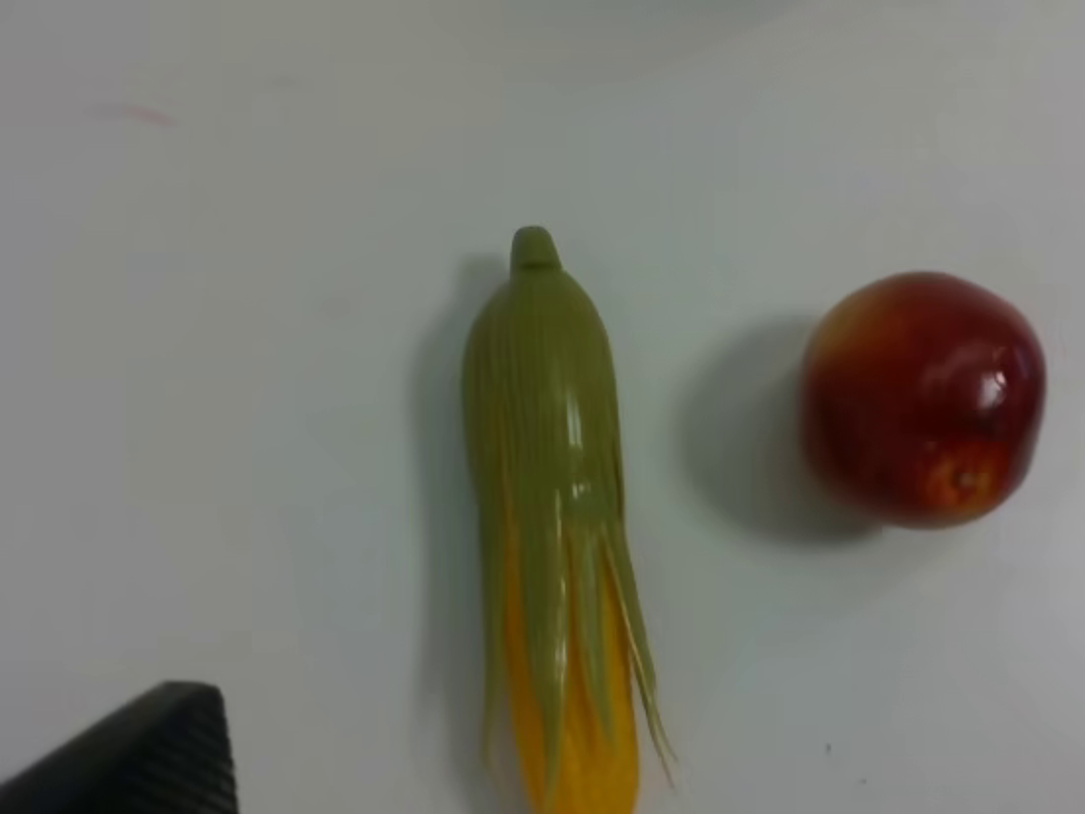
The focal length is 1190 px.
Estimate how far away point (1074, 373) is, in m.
0.43
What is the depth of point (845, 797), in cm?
40.8
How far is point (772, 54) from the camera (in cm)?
41.4
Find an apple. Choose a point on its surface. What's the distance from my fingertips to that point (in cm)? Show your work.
Where the fingertips would meet: pixel (673, 771), depth ≈ 12.4 cm
Apple: pixel (926, 365), depth ≈ 33.5 cm
Ahead = object depth − fingertip depth = 33.5 − 12.4 = 21.1 cm
Right of the fingertips ≈ 7.6 cm
Down from the fingertips ≈ -6.2 cm
Straight-line distance = √(ahead² + right² + down²) = √(21.1² + 7.6² + (-6.2)²) = 23.3 cm
